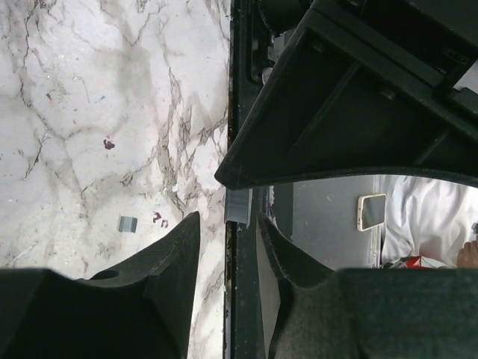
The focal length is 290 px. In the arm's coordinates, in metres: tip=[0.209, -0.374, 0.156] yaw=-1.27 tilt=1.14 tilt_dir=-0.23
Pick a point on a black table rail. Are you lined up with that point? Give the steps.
Black table rail: at (242, 298)
Going straight down, the gripper lands at: (110, 208)
Error right in the picture ≈ 0.174 m
Error up in the picture ≈ -0.124 m
Picture right, in the arm's axes = (cos(yaw), sin(yaw)) = (cos(-1.27), sin(-1.27)) = (0.296, -0.955)
Picture up, in the arm's axes = (-sin(yaw), cos(yaw)) = (0.955, 0.296)
Move = error right × picture right + error up × picture up = 0.174 × (0.296, -0.955) + (-0.124) × (0.955, 0.296) = (-0.067, -0.203) m
Goal = tip + move = (0.209, -0.374) + (-0.067, -0.203) = (0.142, -0.577) m
Length of the move = √((-0.067)² + (-0.203)²) = 0.214 m
Lined up (within 0.02 m)? 0.214 ≥ 0.02, so no
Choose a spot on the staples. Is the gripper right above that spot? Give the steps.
Staples: at (239, 206)
Going straight down, the gripper lands at: (110, 208)
Error right in the picture ≈ 0.005 m
Error up in the picture ≈ 0.007 m
Picture right, in the arm's axes = (cos(yaw), sin(yaw)) = (cos(-1.27), sin(-1.27)) = (0.296, -0.955)
Picture up, in the arm's axes = (-sin(yaw), cos(yaw)) = (0.955, 0.296)
Move = error right × picture right + error up × picture up = 0.005 × (0.296, -0.955) + 0.007 × (0.955, 0.296) = (0.008, -0.003) m
Goal = tip + move = (0.209, -0.374) + (0.008, -0.003) = (0.217, -0.377) m
Length of the move = √(0.008² + (-0.003)²) = 0.009 m
Lined up (within 0.02 m)? 0.009 < 0.02, so yes
